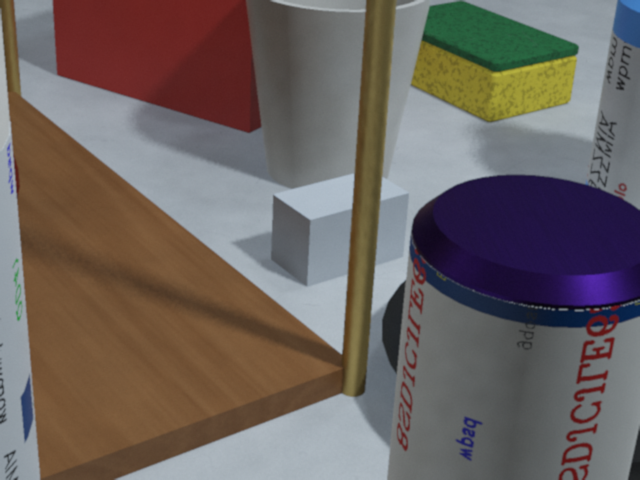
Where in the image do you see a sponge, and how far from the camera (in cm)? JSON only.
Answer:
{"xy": [492, 63], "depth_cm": 62.6}

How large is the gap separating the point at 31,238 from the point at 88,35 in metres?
0.211

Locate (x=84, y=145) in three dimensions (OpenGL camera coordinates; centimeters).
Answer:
(-12.1, 4.9, -58.7)

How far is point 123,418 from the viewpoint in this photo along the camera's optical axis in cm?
36.8

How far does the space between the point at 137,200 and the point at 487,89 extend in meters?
0.224

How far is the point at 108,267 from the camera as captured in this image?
45.5 cm

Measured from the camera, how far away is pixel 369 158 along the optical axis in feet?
1.183

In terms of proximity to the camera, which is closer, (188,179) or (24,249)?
(24,249)

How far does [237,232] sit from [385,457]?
0.165 m

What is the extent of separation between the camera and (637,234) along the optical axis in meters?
0.228

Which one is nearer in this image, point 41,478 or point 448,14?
point 41,478

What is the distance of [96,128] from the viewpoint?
0.608m

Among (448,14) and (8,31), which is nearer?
(8,31)

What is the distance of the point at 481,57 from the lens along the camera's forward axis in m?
0.632

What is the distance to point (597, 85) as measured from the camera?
2.319 ft

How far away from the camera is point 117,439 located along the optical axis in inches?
14.12

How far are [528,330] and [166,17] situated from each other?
439 millimetres

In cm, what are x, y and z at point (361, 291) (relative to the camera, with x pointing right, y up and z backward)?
(1.4, -1.7, -38.3)
